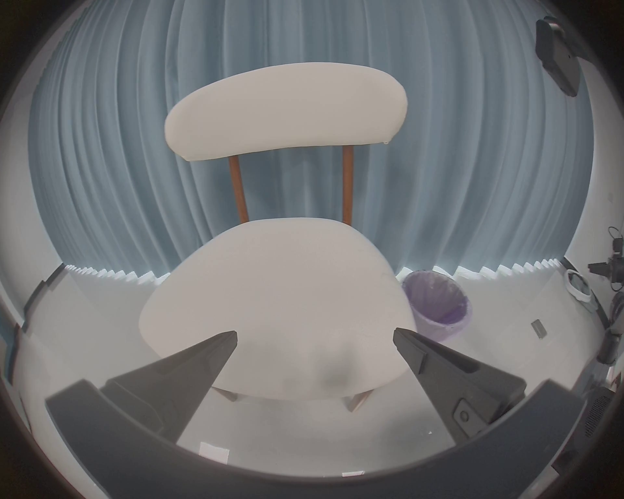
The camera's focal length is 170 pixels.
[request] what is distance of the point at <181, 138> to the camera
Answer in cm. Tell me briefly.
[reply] The camera is 25.0 centimetres from the point at <181, 138>.
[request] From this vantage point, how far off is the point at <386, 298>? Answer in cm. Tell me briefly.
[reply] About 20.2 centimetres.
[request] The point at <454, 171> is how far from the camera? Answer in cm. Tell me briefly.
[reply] It's about 47.8 centimetres away.
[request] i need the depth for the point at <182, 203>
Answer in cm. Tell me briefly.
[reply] Estimated at 56.1 centimetres.
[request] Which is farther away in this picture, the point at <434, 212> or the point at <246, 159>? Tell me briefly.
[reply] The point at <434, 212> lies farther out.
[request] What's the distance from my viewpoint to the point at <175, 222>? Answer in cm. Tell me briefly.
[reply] About 59.9 centimetres.
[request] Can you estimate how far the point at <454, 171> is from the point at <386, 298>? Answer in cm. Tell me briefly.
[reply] It's about 63.3 centimetres.
